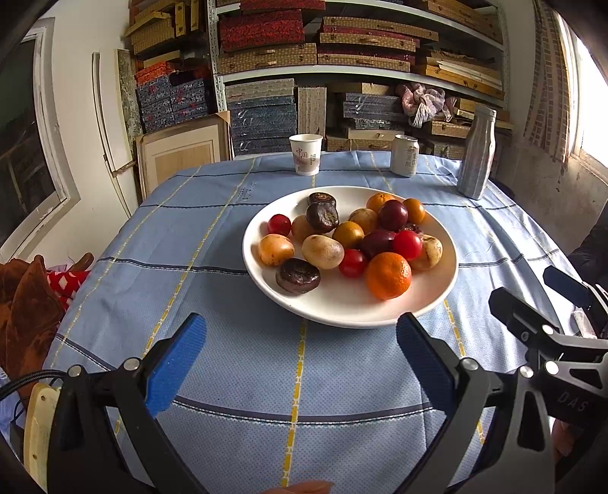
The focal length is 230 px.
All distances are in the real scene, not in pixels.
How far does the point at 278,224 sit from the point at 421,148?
4.482 ft

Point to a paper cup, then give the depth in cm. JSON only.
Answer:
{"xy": [306, 153], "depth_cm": 45.8}

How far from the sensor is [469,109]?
93.9 centimetres

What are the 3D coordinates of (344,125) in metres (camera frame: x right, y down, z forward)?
(0.259, -0.734, 1.222)

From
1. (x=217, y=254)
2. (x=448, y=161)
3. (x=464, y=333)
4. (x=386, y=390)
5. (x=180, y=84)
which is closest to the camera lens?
(x=386, y=390)

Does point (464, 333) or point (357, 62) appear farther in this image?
point (357, 62)

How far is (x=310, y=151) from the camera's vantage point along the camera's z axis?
45.5 centimetres

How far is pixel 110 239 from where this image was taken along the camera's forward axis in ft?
3.372

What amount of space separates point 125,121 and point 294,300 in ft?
5.215

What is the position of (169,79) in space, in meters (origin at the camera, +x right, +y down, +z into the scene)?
(-0.820, -1.070, 0.997)

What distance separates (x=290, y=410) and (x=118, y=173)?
1.537 metres

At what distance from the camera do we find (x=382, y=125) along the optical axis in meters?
1.153

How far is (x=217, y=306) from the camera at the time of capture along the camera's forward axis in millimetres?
235

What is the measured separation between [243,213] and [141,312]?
0.227 meters

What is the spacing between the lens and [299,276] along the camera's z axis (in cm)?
22.2

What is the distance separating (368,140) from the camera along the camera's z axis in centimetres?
120.8

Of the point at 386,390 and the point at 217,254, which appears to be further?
the point at 217,254

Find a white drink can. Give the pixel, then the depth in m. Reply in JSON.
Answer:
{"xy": [404, 155], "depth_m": 0.449}

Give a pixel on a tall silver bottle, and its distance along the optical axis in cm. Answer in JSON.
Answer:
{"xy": [476, 151], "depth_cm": 35.2}

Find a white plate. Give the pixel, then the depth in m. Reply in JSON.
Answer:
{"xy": [342, 307], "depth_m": 0.216}

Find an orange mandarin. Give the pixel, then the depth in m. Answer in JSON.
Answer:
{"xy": [388, 275], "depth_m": 0.200}

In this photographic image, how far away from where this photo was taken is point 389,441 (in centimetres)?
12.2
